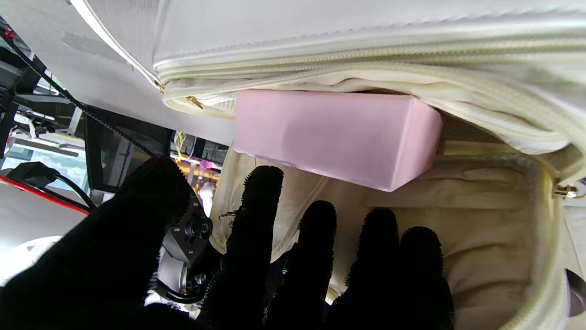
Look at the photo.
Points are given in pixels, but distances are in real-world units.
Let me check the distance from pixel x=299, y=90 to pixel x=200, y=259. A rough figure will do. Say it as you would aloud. Sixteen centimetres
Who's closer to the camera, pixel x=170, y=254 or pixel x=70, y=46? Pixel x=170, y=254
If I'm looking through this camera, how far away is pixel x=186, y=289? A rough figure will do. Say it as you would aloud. Twenty-one centimetres
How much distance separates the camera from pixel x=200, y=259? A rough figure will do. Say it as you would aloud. Twenty-one centimetres
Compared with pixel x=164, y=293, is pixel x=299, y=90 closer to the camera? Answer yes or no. Yes
